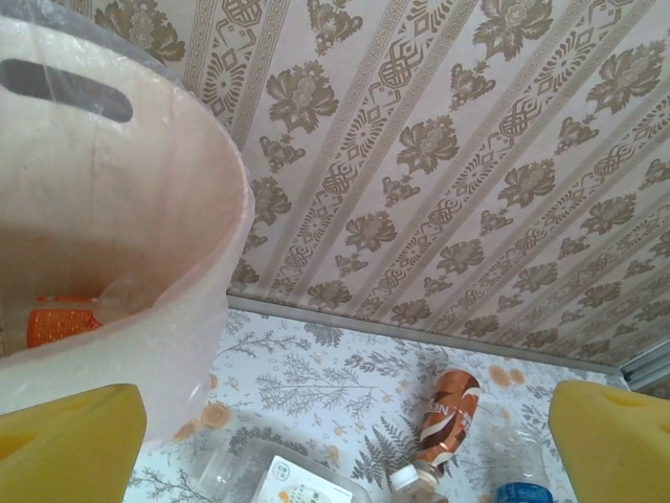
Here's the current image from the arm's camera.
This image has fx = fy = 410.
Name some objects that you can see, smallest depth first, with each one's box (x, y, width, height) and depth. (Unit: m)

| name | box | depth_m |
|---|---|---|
| white plastic bin | [0, 0, 253, 444] | 0.350 |
| clear plastic bottle | [199, 439, 173, 64] | 0.425 |
| brown bottle | [390, 370, 91, 125] | 0.507 |
| clear plastic bottle | [494, 427, 59, 76] | 0.559 |

